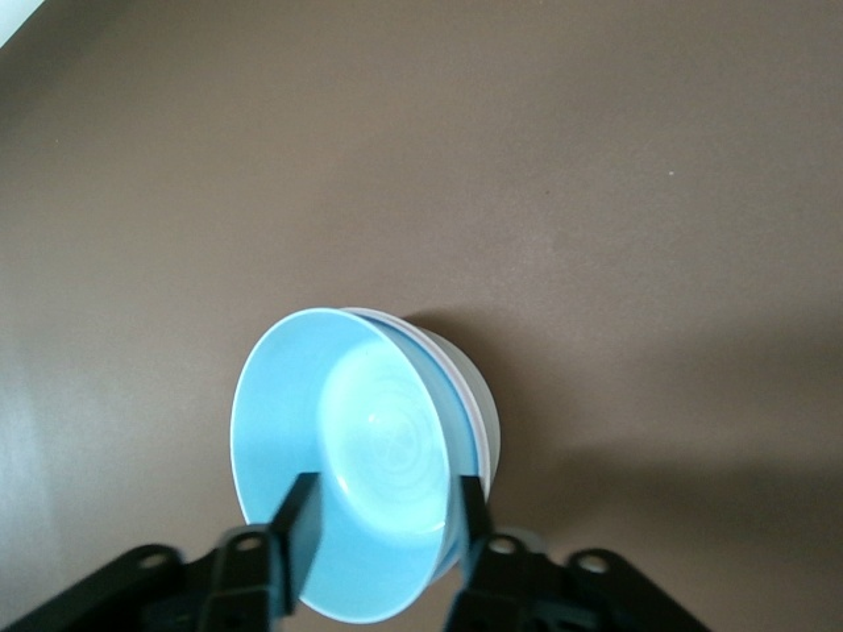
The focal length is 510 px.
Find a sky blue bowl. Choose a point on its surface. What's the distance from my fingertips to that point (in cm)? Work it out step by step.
Where the fingertips would meet: at (391, 503), depth ≈ 16.4 cm
Sky blue bowl: at (340, 398), depth ≈ 24.7 cm
Ahead = object depth - fingertip depth = 24.7 - 16.4 = 8.3 cm
Right of the fingertips ≈ -3.0 cm
Down from the fingertips ≈ -2.1 cm
Total distance = √(ahead² + right² + down²) = √(8.3² + (-3.0)² + (-2.1)²) = 9.1 cm
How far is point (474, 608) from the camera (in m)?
0.089
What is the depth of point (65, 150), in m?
0.392
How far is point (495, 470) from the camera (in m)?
0.229
